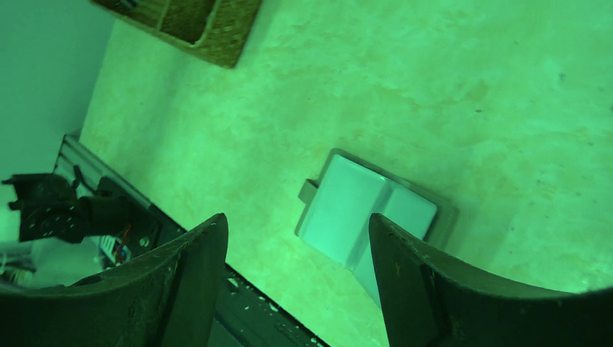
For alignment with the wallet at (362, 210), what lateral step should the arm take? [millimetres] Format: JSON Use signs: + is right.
{"right_mm": 57}
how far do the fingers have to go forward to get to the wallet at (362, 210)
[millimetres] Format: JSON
{"estimate_mm": 86}
